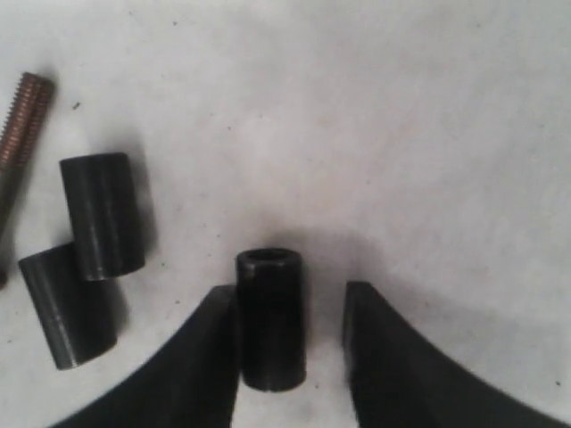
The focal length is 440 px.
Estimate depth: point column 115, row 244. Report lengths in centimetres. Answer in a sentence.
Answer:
From where the picture was taken, point column 115, row 244 is about 11.5 cm away.
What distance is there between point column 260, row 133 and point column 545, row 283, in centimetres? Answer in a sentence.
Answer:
The estimated distance from point column 545, row 283 to point column 260, row 133 is 8.1 cm.
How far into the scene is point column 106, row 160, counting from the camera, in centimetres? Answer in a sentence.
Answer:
The estimated depth of point column 106, row 160 from the camera is 11.4 cm.
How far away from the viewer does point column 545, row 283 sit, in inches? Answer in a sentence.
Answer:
The camera sees point column 545, row 283 at a depth of 4.3 in.
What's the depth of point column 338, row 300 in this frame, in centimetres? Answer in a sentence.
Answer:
Point column 338, row 300 is at a depth of 11.9 cm.
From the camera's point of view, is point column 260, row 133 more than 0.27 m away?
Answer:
no
